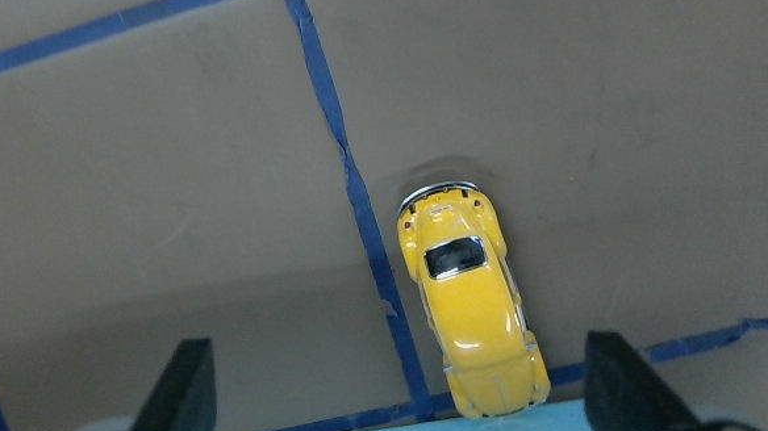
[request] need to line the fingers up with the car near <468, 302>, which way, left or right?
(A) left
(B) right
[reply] B
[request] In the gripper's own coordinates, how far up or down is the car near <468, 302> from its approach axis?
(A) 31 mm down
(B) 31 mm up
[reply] A
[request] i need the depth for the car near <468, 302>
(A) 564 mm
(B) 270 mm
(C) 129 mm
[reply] B
